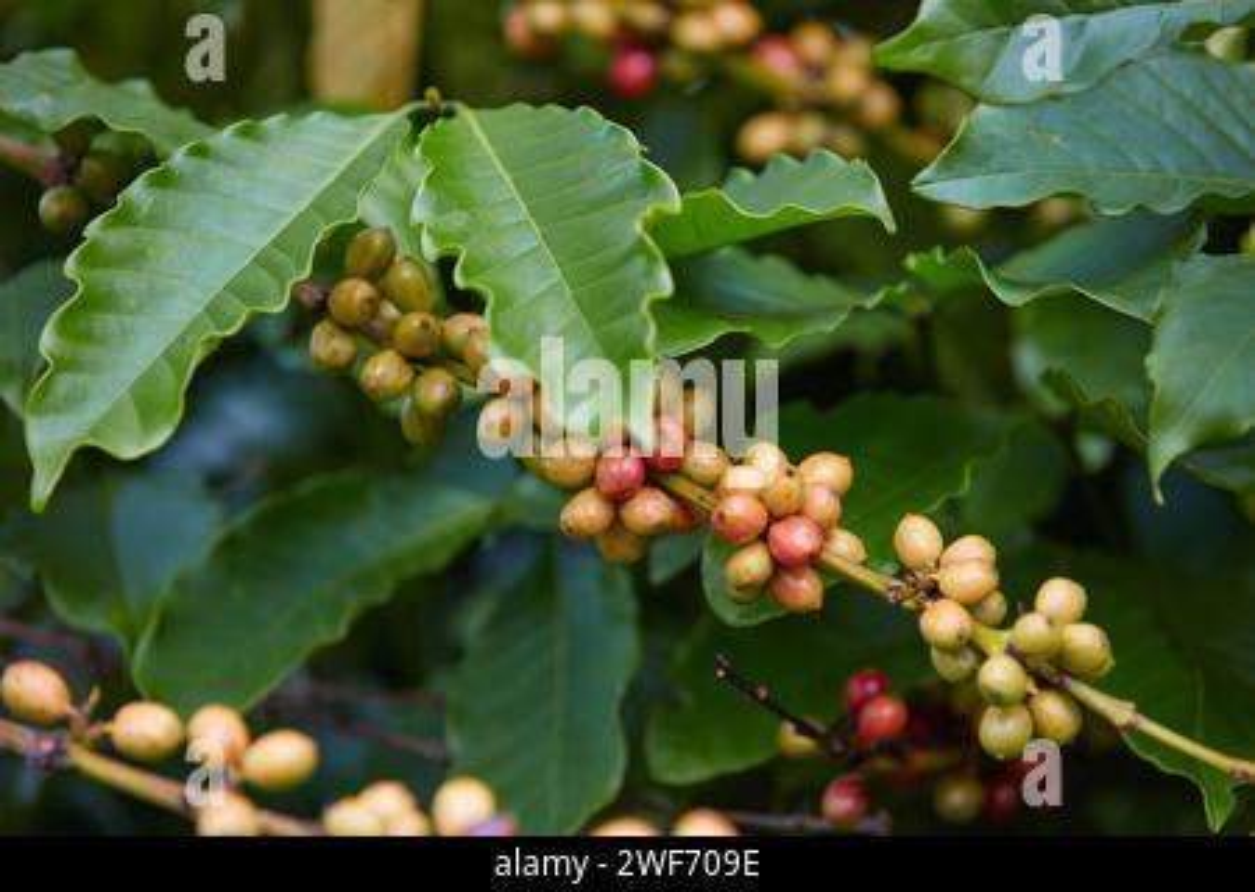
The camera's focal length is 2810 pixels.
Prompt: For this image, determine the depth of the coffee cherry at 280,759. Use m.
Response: Roughly 0.570 m

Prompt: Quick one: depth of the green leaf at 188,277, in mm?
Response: Roughly 579 mm

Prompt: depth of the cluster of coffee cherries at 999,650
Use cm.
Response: Roughly 55.8 cm

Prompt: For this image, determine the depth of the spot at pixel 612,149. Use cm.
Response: Roughly 59.3 cm

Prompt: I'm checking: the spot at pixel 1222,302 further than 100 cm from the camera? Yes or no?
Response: No

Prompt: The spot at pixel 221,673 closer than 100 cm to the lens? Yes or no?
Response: Yes

